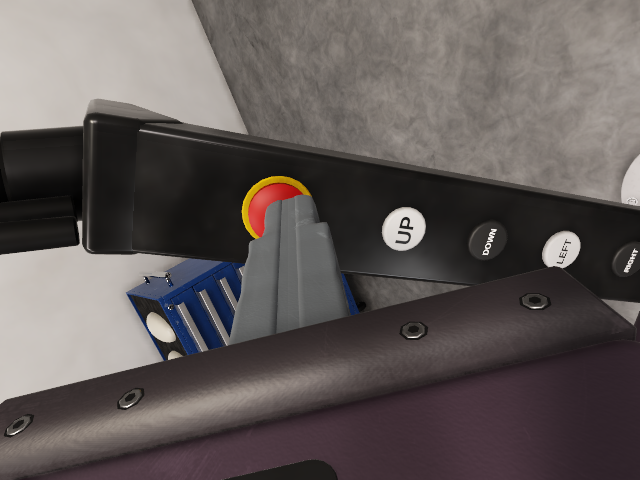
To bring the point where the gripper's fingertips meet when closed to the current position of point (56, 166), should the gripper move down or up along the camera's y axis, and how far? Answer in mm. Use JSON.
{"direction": "up", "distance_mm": 29}

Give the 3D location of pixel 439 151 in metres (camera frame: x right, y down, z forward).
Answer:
(0.447, -0.331, 1.505)

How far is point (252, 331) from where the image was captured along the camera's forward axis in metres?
0.097

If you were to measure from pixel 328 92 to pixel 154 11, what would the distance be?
1.014 m

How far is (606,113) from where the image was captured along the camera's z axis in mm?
1101

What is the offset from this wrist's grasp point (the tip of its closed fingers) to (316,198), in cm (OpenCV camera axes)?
(0.9, -1.4, 2.8)

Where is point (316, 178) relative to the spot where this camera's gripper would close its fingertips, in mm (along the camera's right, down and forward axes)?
(9, -24, 24)

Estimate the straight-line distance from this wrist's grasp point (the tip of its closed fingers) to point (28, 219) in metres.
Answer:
0.131

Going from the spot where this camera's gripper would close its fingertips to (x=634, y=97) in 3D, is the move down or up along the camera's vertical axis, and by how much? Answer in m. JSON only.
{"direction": "up", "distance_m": 0.361}

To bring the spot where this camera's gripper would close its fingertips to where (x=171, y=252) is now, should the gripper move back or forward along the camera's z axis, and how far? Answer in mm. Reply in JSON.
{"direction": "forward", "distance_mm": 23}

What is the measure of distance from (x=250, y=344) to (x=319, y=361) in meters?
0.015

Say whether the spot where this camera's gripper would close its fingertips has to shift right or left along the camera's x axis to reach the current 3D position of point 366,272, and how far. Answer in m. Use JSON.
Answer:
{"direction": "right", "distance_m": 0.038}

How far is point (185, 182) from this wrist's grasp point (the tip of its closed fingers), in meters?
0.059

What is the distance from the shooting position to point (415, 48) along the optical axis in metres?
1.392

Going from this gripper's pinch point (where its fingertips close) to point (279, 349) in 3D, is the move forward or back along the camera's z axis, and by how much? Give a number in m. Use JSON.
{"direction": "back", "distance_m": 0.113}

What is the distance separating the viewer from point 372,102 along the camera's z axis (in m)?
1.615

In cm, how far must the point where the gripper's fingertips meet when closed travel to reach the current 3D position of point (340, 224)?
4.2

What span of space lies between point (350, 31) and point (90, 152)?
5.156ft

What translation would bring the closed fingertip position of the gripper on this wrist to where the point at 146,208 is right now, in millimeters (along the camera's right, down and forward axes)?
(-74, -7, 13)

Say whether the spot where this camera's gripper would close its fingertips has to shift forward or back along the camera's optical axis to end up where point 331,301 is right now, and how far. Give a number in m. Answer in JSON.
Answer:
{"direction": "back", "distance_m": 0.085}
